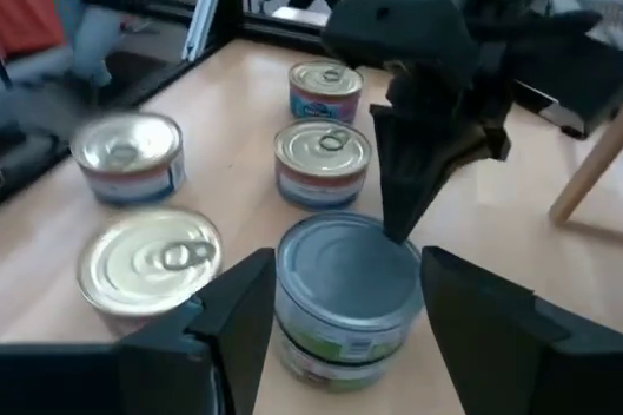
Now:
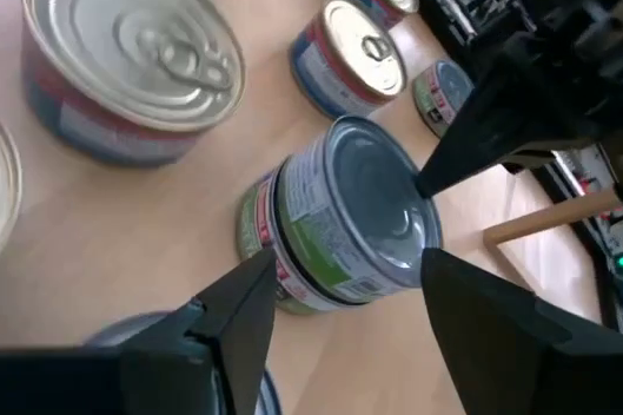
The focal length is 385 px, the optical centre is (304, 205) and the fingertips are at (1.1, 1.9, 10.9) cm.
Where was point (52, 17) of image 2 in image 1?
[94, 280]
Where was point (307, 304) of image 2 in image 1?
[346, 379]
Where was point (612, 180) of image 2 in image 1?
[558, 126]
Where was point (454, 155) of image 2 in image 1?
[393, 198]
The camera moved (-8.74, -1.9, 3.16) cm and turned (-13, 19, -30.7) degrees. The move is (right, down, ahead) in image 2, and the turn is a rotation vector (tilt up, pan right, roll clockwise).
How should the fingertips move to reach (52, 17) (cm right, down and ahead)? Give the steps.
In image 1: (94, 280)
Lens distortion: small
Corrected for the turn = (94, 280) rotated by (13, -19, 30.7) degrees = (-105, 7)
Disparity in x = -105 − 52 = -157 px
Pixels from centre = -105 − 304 = -409 px
Depth = (focal length × move right − pixels from centre × move ahead) / disparity = (385 × (-8.74) − (-409) × 3.16) / (-157) = (-3364.9 − (-1292.44)) / (-157) = -2072.46 / (-157) = 13.2 cm
Right of the camera ≈ -8.8 cm
Down from the camera ≈ -6.6 cm
Offset = (right, down, depth) − fingertips = (-8.8, -6.6, 13.2) − (1.1, 1.9, 10.9) = (-9.9, -8.5, 2.3) cm
Is that point where the fingertips would close? no
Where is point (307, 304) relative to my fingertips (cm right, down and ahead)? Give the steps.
In image 1: (346, 379)
Lens distortion: small
Corrected for the turn = (346, 379) rotated by (13, -19, 30.7) degrees = (152, 255)
Disparity in x = 152 − 307 = -155 px
Pixels from centre = 152 − 304 = -152 px
Depth = (focal length × move right − pixels from centre × move ahead) / disparity = (385 × (-8.74) − (-152) × 3.16) / (-155) = (-3364.9 − (-480.32)) / (-155) = -2884.58 / (-155) = 18.6 cm
Right of the camera = (x − centre x) × depth / focal length = (307 − 304) × 18.6 / 385 = 0.1 cm
Down from the camera = (y − centre y) × depth / focal length = (304 − 205) × 18.6 / 385 = 4.8 cm
Offset = (right, down, depth) − fingertips = (0.1, 4.8, 18.6) − (1.1, 1.9, 10.9) = (-1.0, 2.9, 7.7) cm
Is that point where the fingertips would close? no
